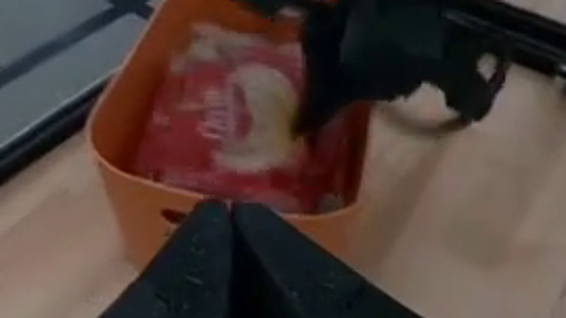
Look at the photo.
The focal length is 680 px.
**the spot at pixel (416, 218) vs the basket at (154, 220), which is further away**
The spot at pixel (416, 218)

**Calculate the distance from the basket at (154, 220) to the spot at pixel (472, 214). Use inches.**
11.2 in

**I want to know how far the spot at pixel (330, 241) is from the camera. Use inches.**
16.9 in

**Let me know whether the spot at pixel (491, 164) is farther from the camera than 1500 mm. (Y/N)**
N

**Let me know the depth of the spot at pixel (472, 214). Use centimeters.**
59.4 cm

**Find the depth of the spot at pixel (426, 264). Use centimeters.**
54.9 cm

